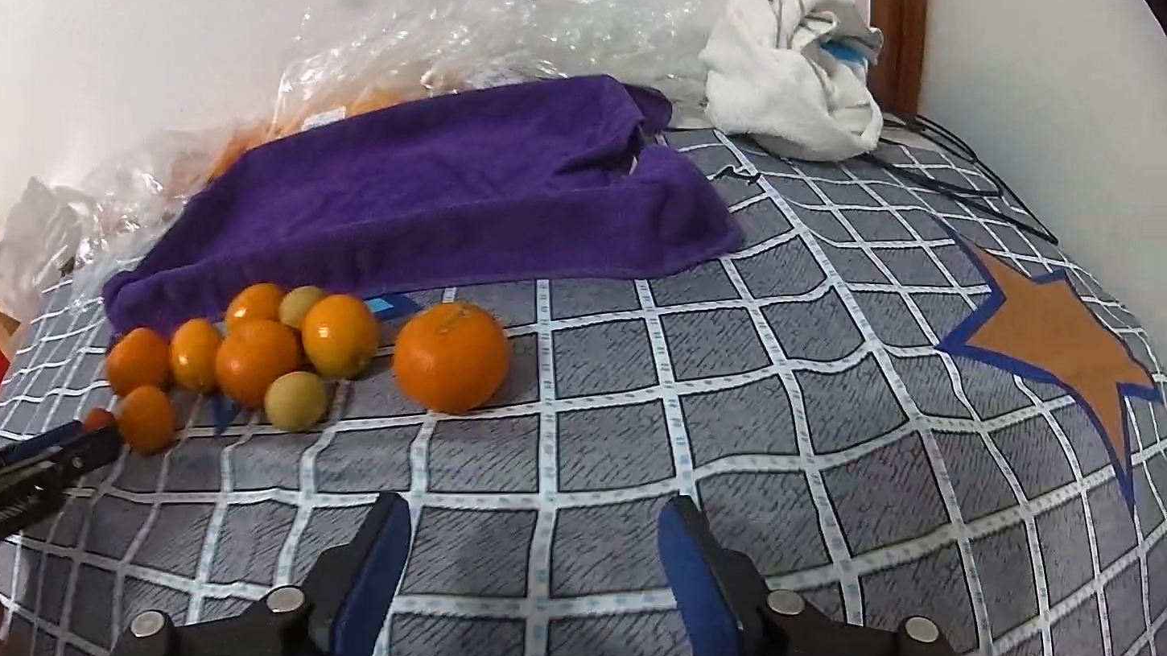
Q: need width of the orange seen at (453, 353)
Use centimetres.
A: 3.9cm
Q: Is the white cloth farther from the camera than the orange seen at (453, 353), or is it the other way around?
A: the white cloth
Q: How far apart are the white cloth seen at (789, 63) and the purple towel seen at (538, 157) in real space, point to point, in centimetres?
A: 17.9cm
